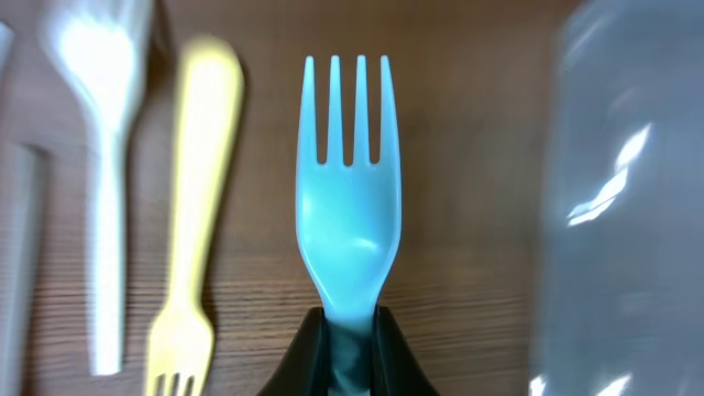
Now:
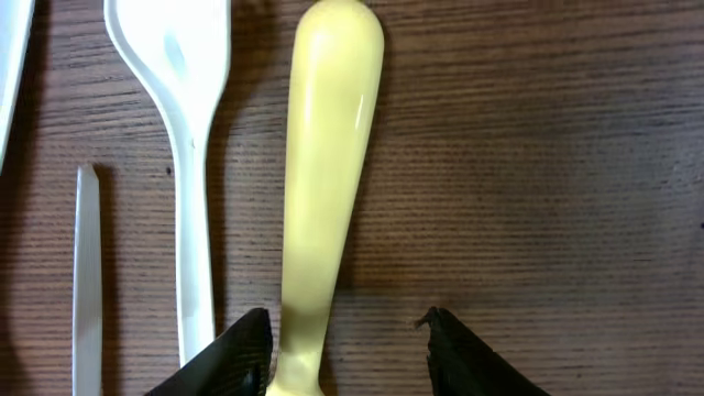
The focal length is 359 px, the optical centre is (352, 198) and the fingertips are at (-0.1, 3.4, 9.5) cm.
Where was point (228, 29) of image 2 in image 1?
[137, 56]
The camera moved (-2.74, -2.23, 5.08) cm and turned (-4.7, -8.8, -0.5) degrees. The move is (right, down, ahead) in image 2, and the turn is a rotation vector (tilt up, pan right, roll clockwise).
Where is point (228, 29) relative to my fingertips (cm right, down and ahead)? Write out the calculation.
Same point in image 1: (137, 56)
Lens distortion: small, but there's too little parallax to triangulate reliably
Estimated depth ≈ 8.8 cm
Right of the camera = (x − centre x) × depth / focal length = (228 − 352) × 8.8 / 359 = -3.0 cm
Down from the camera = (y − centre y) × depth / focal length = (29 − 198) × 8.8 / 359 = -4.1 cm
From the fingertips = (right, down, depth) − fingertips = (-3.0, -4.1, 8.8) − (-0.1, 3.4, 9.5) = (-2.9, -7.5, -0.7) cm
Between the fingers? no
